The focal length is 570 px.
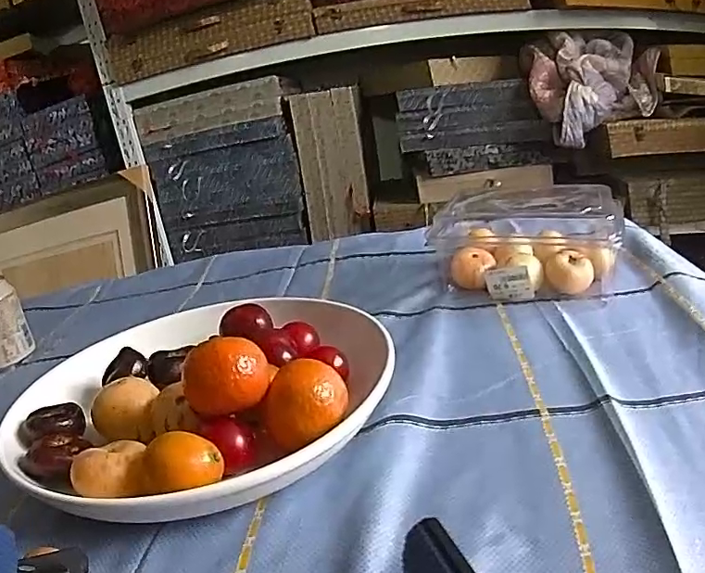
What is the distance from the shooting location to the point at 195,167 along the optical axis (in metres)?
1.426

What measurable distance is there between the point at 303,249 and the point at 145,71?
0.916m

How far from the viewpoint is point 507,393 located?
338mm

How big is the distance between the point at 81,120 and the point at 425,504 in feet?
5.025

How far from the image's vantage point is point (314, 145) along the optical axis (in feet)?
4.617

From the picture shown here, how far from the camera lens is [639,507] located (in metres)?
0.229

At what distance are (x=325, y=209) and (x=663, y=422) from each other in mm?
1230

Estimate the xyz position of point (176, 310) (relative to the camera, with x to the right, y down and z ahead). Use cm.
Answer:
(-18.4, 2.3, 57.9)

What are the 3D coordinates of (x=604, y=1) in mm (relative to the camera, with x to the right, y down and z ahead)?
(632, -679, 1136)

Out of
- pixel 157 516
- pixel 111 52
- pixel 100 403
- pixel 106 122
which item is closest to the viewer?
pixel 157 516

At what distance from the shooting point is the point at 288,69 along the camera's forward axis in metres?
1.422

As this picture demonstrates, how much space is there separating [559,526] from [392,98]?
1332 mm

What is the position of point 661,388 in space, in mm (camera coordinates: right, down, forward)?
(198, 52, 316)

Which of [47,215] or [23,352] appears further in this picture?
[47,215]

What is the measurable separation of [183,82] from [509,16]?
2.688 ft

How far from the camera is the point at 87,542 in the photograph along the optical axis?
247mm

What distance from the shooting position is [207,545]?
24.1cm

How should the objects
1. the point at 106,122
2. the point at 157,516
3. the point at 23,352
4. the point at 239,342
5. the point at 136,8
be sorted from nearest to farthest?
the point at 157,516, the point at 239,342, the point at 23,352, the point at 136,8, the point at 106,122

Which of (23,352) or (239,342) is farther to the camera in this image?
(23,352)

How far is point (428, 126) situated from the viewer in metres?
1.347

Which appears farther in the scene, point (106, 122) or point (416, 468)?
point (106, 122)

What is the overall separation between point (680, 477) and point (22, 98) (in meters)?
1.784

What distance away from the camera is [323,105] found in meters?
1.376
